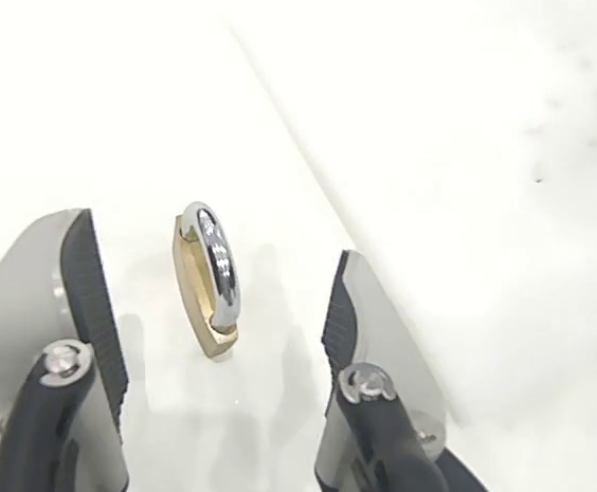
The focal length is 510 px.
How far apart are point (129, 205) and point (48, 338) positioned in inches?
4.50

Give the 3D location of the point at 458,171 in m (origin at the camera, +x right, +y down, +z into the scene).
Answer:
(0.069, -0.032, 0.231)

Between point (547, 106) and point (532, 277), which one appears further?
point (547, 106)

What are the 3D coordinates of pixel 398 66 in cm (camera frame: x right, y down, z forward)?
(4.5, -8.2, 24.2)

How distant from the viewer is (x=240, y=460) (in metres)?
0.17

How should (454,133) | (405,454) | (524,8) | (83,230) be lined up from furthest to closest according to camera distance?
(524,8) → (454,133) → (83,230) → (405,454)

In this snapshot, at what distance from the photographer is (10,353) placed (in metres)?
0.08

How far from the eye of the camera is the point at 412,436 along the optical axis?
0.08 meters

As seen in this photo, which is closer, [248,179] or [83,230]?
[83,230]

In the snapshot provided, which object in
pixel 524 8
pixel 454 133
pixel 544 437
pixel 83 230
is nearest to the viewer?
pixel 83 230

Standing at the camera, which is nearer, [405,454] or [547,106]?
[405,454]

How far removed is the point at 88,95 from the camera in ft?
0.66

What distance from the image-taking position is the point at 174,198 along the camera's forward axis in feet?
0.64

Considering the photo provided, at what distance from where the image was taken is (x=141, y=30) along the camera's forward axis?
0.22 m

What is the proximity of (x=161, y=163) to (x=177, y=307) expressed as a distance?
5.9 centimetres

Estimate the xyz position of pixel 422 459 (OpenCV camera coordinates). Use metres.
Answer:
(0.019, 0.033, 0.079)

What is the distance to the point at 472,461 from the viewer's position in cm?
19.5

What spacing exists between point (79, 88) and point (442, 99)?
0.525ft

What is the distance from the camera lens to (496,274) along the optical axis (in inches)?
8.66

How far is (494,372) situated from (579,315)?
0.05 metres

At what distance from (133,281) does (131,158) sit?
0.167ft

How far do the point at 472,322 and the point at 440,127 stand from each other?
87 millimetres

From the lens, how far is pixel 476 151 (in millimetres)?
237
